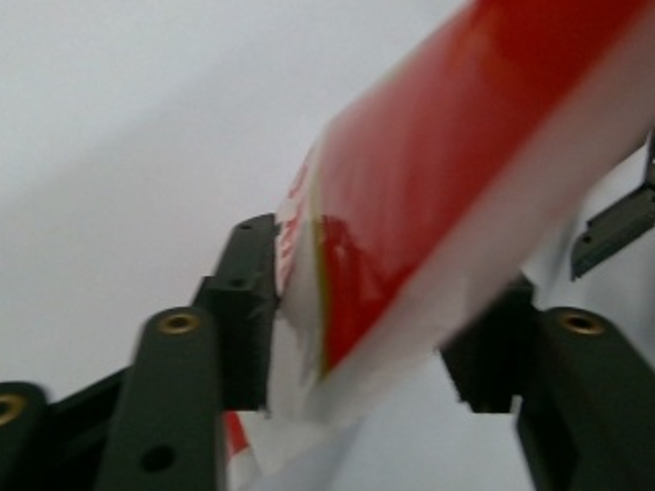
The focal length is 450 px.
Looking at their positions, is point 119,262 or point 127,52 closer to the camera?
point 119,262

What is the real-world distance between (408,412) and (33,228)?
19.0cm

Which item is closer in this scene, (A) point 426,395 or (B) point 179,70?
(A) point 426,395

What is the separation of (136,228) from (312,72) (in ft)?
0.543

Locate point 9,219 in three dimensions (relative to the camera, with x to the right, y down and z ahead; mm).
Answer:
(-145, -12, 194)

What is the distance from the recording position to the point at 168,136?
9.55 inches

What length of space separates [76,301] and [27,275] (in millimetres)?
25

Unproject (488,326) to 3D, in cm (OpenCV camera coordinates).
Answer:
(2.8, 1.4, 8.0)

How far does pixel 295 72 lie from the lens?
0.298m

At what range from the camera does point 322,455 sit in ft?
0.600

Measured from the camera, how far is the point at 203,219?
22.3 centimetres

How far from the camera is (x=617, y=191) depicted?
0.326 m

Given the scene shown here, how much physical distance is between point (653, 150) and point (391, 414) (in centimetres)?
15.6

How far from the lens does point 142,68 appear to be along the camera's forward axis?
0.859 ft

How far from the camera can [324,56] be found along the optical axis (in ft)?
1.035

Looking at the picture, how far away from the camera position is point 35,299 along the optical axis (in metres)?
0.180

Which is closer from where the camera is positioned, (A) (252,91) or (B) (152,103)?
(B) (152,103)

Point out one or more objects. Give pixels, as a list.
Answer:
- red band [443,193]
